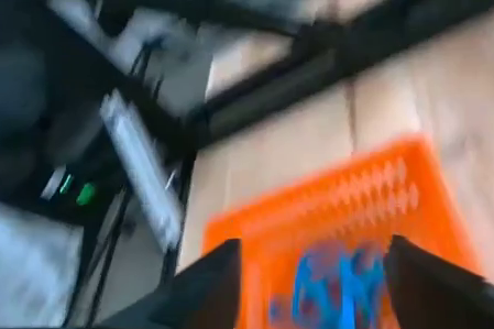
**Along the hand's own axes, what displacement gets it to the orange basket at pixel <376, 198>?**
46 mm to the right, 25 mm down, 110 mm forward.

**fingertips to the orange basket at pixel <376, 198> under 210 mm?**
Yes.

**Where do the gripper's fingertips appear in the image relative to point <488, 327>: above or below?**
Above.

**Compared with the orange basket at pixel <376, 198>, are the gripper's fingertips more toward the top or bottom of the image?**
Bottom.

